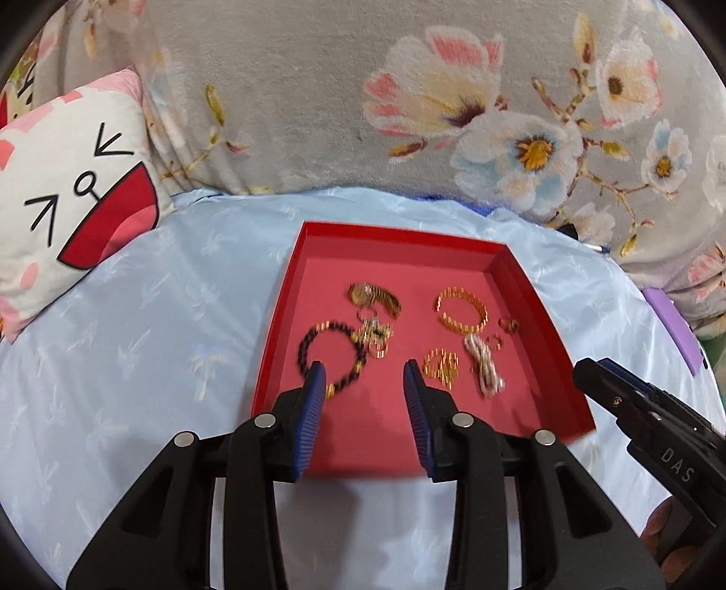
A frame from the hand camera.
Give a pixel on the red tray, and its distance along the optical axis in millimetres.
(558,363), 196 millimeters
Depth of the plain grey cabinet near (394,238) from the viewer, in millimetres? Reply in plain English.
I don't see any plain grey cabinet in this image.
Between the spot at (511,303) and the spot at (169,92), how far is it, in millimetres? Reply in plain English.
A straight line from the spot at (169,92) to the spot at (511,303) would be 576 millimeters long.
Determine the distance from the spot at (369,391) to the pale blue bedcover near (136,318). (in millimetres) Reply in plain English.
The 3D distance between the spot at (369,391) and the pale blue bedcover near (136,318) comes to 246 millimeters.
